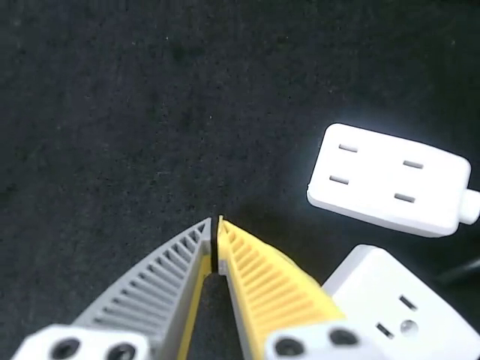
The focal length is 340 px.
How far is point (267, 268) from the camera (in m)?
0.101
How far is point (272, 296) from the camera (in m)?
0.091
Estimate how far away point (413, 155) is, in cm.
11.8
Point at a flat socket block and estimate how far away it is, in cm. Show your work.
Pixel: (390, 181)
Endpoints: (387, 227), (408, 140)
Size in pixels = sqrt((408 - 387)^2 + (227 - 140)^2) = 89 px
Physical size ≈ 3.1 cm
Distance = focal length * physical size / size in pixels = 340 * 3.1 / 89 = 11.8 cm
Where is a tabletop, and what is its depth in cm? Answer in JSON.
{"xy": [113, 90], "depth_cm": 14.9}
